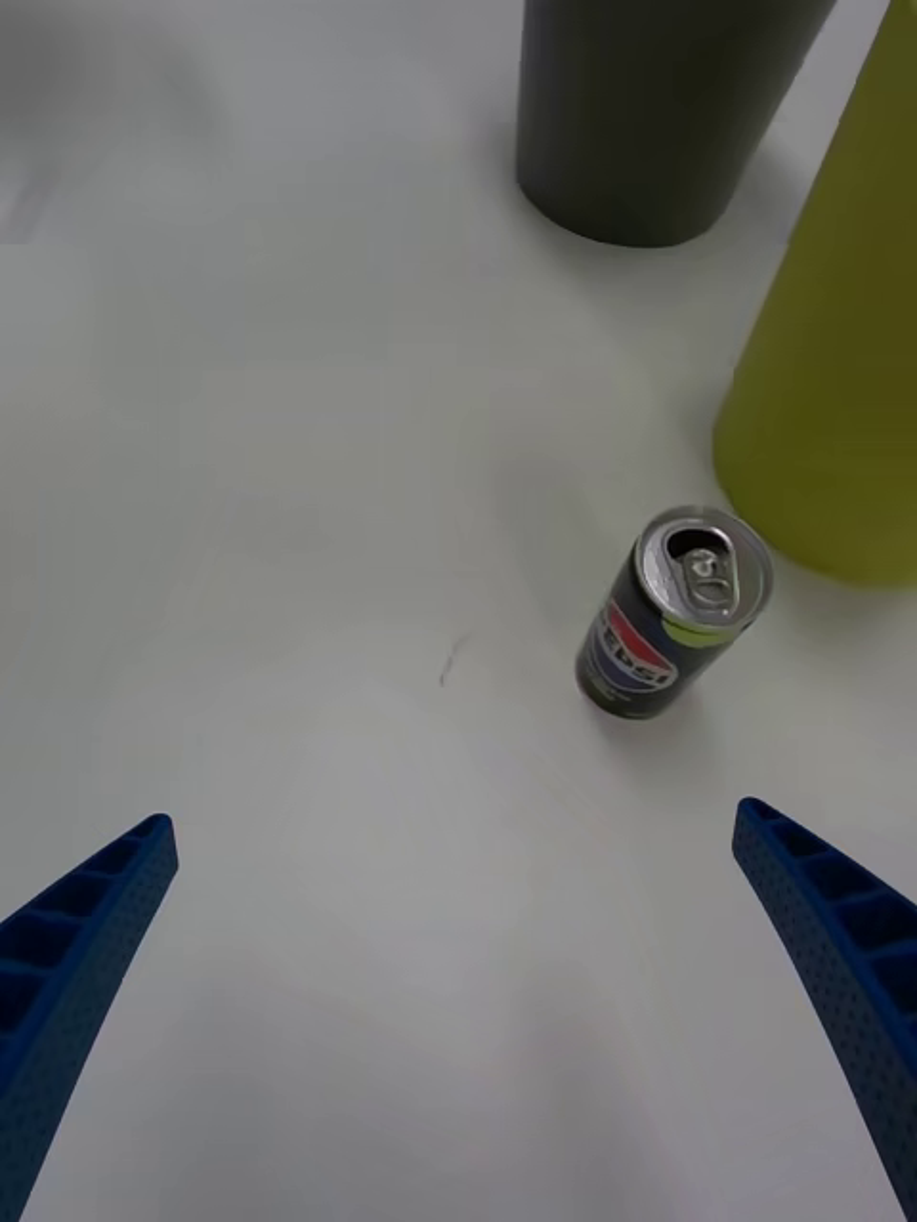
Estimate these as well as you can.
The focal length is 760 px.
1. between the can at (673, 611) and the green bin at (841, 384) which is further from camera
The green bin.
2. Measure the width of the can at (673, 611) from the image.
~4.8 cm.
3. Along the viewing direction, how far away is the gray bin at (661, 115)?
~42.5 cm.
